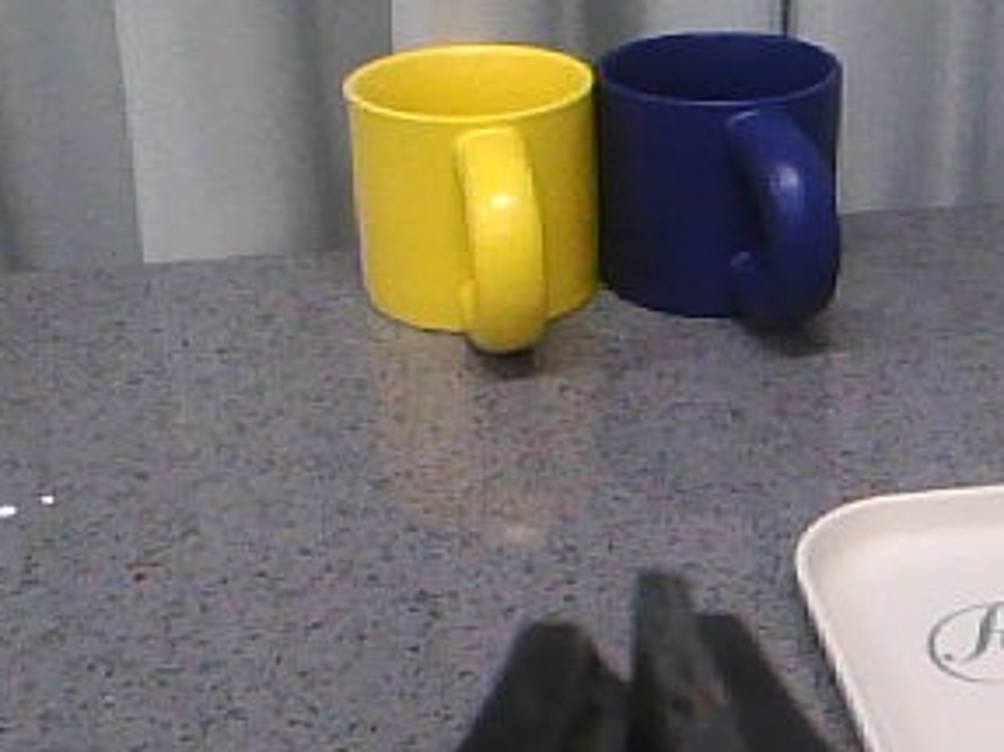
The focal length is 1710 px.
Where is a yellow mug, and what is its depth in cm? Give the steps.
Location: (474, 138)
Endpoints: (353, 200), (591, 195)
Apparent size = sqrt((591 - 353)^2 + (200 - 195)^2) = 238 px
Actual size: about 8.4 cm
Distance = focal length * actual size / apparent size = 1710 * 8.4 / 238 = 60.4 cm
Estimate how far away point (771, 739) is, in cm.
10.0
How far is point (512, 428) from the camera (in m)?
0.543
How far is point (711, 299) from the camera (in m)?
0.608
